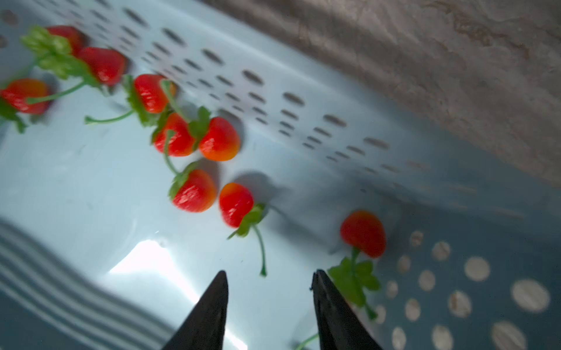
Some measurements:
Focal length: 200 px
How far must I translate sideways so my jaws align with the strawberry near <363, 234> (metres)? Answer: The lateral offset of the strawberry near <363, 234> from the gripper fingertips is 0.054 metres to the right.
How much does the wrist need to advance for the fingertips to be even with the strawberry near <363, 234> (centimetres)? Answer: Measured along the approach axis, the fingertips are short of the strawberry near <363, 234> by 3.0 centimetres.
